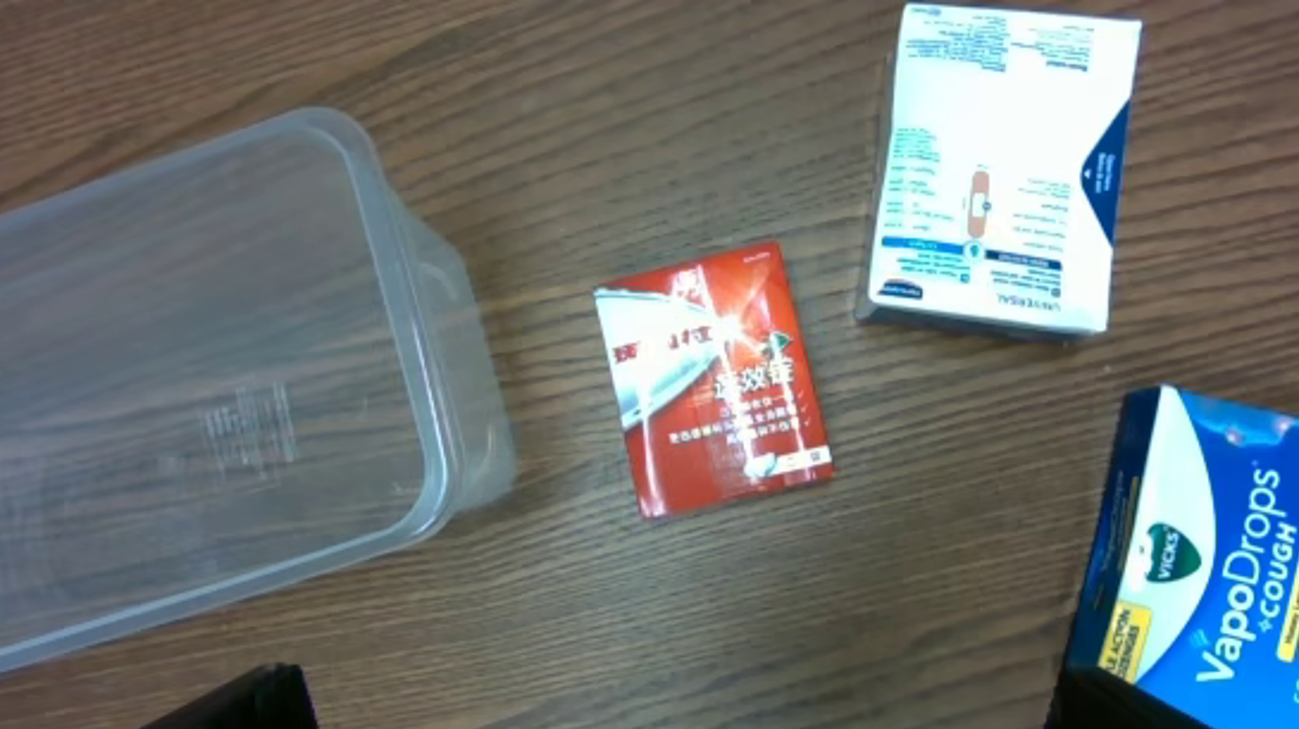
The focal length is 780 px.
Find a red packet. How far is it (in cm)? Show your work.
Position in the image: (725, 432)
Opposite edges: (685, 264), (739, 496)
Span in pixels = sqrt((739 - 685)^2 + (496 - 264)^2) = 238 px
Actual span ≈ 8.5 cm
Depth = focal length * actual span / span in pixels = 780 * 8.5 / 238 = 27.9 cm
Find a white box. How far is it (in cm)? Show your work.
Position in the image: (1011, 79)
Opposite edges: (883, 157), (1120, 184)
Span in pixels = sqrt((1120 - 883)^2 + (184 - 157)^2) = 239 px
Actual span ≈ 8.0 cm
Depth = focal length * actual span / span in pixels = 780 * 8.0 / 239 = 26.1 cm
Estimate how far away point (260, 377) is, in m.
0.33
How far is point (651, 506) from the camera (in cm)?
27.5
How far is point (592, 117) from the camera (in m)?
0.32
